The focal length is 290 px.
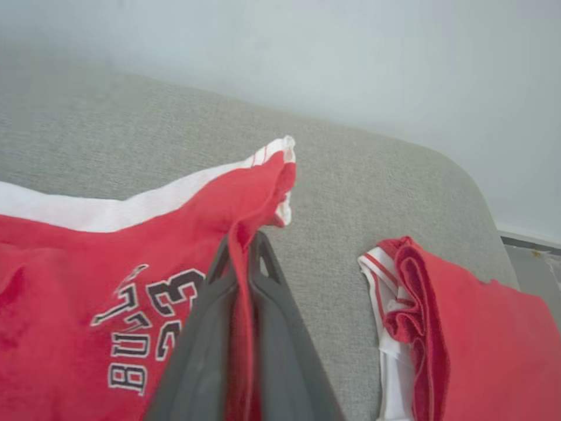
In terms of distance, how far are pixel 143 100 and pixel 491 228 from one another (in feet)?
1.186

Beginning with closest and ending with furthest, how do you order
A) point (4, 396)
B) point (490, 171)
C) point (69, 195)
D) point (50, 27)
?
1. point (4, 396)
2. point (69, 195)
3. point (50, 27)
4. point (490, 171)

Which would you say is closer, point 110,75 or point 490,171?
point 110,75

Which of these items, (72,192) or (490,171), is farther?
(490,171)

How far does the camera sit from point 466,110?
1.603 ft

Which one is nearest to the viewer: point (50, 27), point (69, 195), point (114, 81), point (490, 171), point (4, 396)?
point (4, 396)

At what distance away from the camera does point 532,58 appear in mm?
419

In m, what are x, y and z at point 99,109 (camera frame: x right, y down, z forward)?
(-0.144, -0.080, 0.221)

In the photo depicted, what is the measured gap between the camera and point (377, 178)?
0.916 feet

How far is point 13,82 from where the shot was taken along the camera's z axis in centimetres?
21.0

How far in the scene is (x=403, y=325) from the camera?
183 millimetres

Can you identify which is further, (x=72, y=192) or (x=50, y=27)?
(x=50, y=27)

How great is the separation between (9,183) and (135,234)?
3.41 inches

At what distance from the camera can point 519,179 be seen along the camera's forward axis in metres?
0.609

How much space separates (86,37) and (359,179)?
40.8cm

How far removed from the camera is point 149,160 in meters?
0.207

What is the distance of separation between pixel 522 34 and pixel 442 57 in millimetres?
95

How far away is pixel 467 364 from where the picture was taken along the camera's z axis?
158mm

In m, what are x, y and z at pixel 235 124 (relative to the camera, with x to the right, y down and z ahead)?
(-0.041, -0.076, 0.260)

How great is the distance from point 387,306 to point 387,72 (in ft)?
1.186

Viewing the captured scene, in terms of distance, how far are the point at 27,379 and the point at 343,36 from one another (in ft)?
1.505

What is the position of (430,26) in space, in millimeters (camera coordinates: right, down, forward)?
(187, -230, 386)

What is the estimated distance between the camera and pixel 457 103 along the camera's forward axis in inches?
18.82
